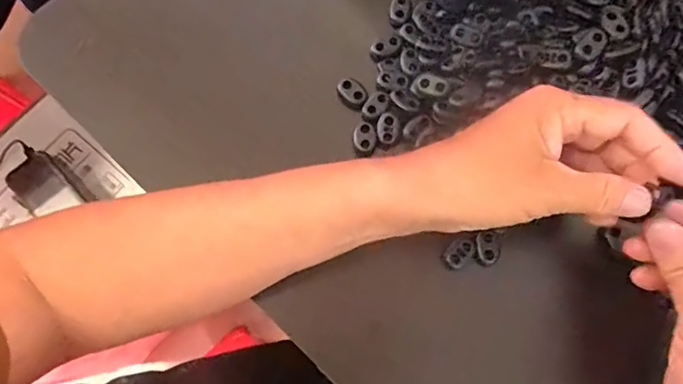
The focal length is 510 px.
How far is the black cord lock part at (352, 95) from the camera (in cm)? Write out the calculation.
Edges: (338, 83), (364, 103)
Physical size ≈ 2.2 cm
Size in pixels = sqrt((364 - 338)^2 + (103 - 83)^2) = 33 px
Depth = focal length * physical size / size in pixels = 510 * 2.2 / 33 = 34.0 cm
